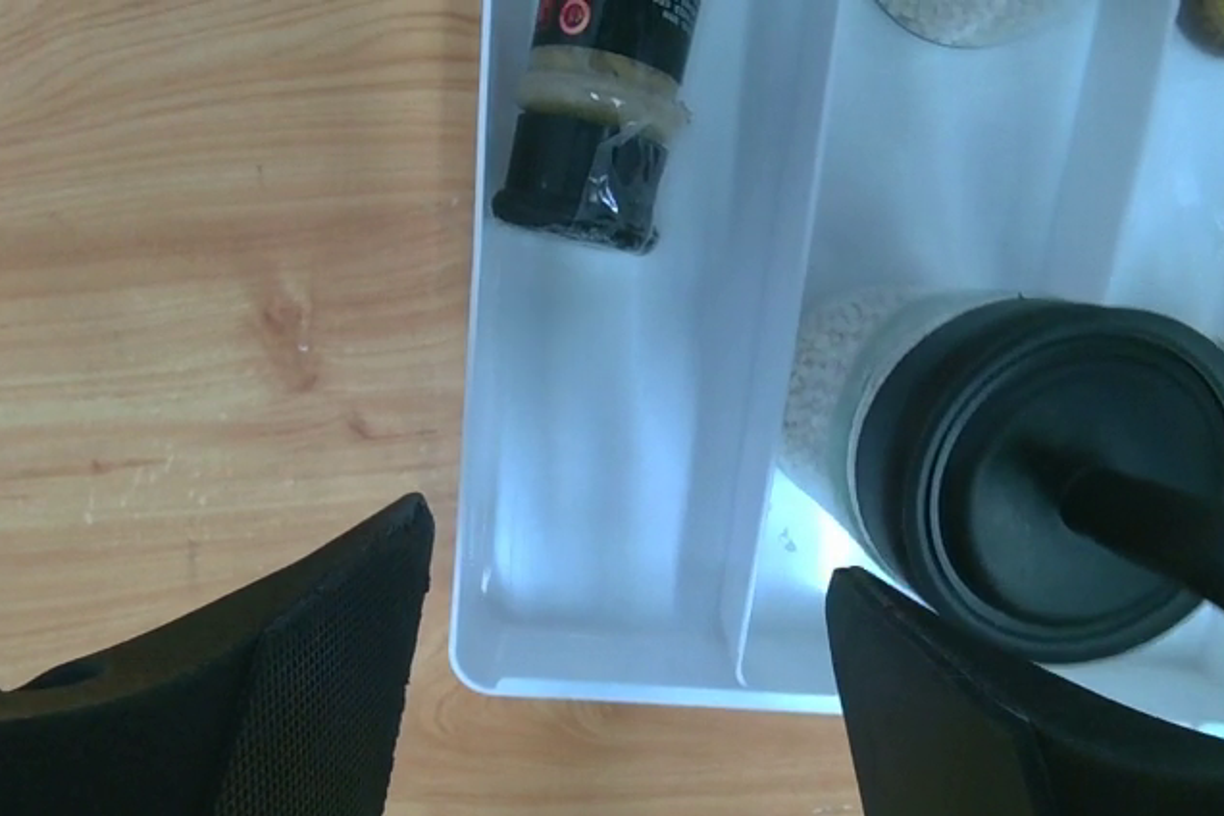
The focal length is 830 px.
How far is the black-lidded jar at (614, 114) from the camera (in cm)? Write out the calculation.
Physical span ≈ 3.8 cm
Opposite edges: (517, 92), (679, 129)
Apparent span = √((679 − 517)² + (129 − 92)²) = 166 px
Depth = focal length × physical span ÷ apparent span = 830 × 3.8 ÷ 166 = 19.0 cm
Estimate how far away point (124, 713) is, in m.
0.063
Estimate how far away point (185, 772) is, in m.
0.068
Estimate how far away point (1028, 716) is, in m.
0.081
